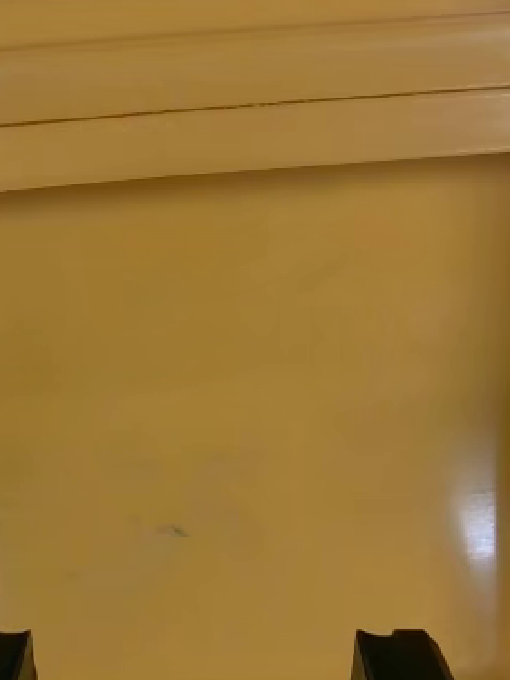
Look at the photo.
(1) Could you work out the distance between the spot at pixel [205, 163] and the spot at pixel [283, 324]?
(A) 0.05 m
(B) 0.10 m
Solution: (B) 0.10 m
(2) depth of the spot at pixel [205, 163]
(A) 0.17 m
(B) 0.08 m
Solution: (A) 0.17 m
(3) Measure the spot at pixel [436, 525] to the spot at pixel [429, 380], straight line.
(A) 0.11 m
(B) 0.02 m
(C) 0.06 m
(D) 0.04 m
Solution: (C) 0.06 m
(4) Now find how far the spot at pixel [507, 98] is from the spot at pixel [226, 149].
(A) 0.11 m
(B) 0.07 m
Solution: (B) 0.07 m
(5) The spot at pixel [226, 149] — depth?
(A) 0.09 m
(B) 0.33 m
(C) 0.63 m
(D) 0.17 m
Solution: (D) 0.17 m
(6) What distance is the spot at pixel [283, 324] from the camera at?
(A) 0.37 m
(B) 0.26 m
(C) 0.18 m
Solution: (B) 0.26 m
